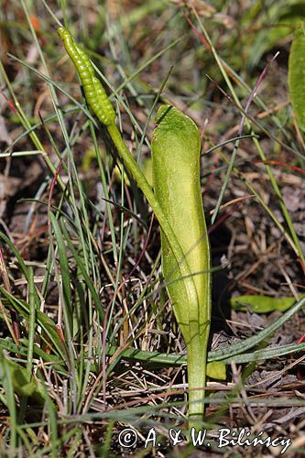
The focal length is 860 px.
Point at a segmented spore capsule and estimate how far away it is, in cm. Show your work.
Location: (89, 80)
Endpoints: (61, 27), (111, 124)
Size in the image = √((111 - 61)² + (124 - 27)²) = 109 px
Actual size ≈ 3.0 cm
Distance from the camera = focal length · actual size / size in the image = 860 · 3.0 / 109 = 23.7 cm
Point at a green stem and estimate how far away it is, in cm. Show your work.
Location: (192, 299)
Endpoints: (113, 124), (201, 420)
Size in the image = √((201 - 113)² + (420 - 124)²) = 309 px
Actual size ≈ 8.4 cm
Distance from the camera = focal length · actual size / size in the image = 860 · 8.4 / 309 = 23.4 cm
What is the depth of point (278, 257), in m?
0.297
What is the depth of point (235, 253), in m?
0.304
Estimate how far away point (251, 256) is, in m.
0.305
